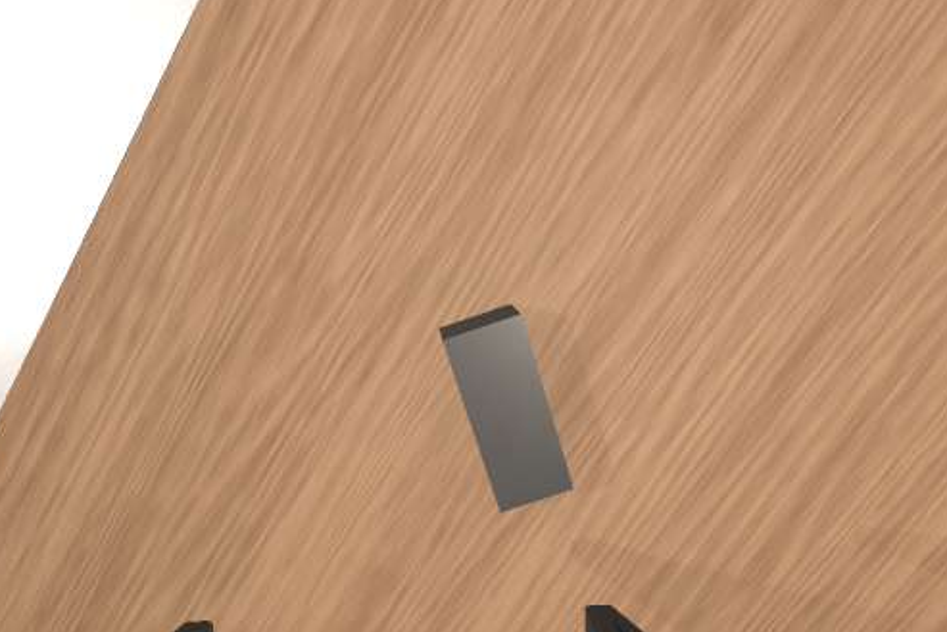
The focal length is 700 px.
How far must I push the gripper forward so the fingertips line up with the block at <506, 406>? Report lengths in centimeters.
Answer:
About 9.7 centimeters, forward only.
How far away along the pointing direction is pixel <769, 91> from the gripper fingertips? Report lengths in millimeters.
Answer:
121 millimeters forward.
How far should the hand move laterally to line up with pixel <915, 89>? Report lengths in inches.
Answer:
Best guess: 6.8 inches to the right.
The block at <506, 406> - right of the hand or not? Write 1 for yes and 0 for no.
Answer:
1
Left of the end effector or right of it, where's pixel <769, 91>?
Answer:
Confirmed: right.
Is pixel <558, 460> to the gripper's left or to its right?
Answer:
Right, that's it.
